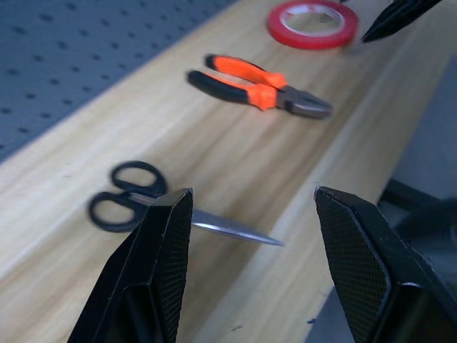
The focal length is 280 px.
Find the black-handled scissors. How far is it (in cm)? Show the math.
Position in the image: (137, 196)
Edge pixels: (99, 226), (152, 167)
Size in the image = sqrt((152 - 99)^2 + (226 - 167)^2) = 79 px
Physical size ≈ 6.3 cm
Distance from the camera = focal length * physical size / size in the image = 280 * 6.3 / 79 = 22.3 cm
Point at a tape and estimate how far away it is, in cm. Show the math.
Position in the image: (307, 24)
Edge pixels: (268, 24), (358, 24)
Size in the image = 358 - 268 = 90 px
Physical size ≈ 11.2 cm
Distance from the camera = focal length * physical size / size in the image = 280 * 11.2 / 90 = 34.8 cm
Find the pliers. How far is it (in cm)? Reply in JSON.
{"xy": [270, 92], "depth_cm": 26.8}
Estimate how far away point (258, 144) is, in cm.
25.5
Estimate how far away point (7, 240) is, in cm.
21.1
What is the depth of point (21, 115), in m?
0.263
